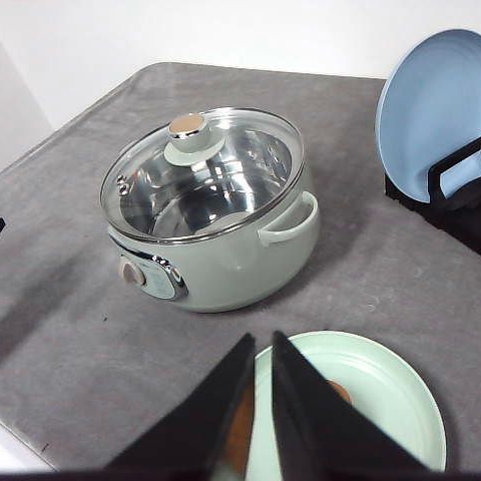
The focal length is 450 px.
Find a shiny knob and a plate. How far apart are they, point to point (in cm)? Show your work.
Shiny knob: at (129, 271), depth ~ 48.7 cm
Plate: at (446, 95), depth ~ 56.0 cm
Gap in the image plane ~ 42.4 cm
Depth gap = 56.0 - 48.7 = 7.3 cm
Straight-line distance = sqrt(gap in the image plane**2 + depth gap**2) = sqrt(42.4**2 + 7.3**2) = 43.0 cm
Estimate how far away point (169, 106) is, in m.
0.94
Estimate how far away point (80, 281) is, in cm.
63.0
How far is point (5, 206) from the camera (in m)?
0.80
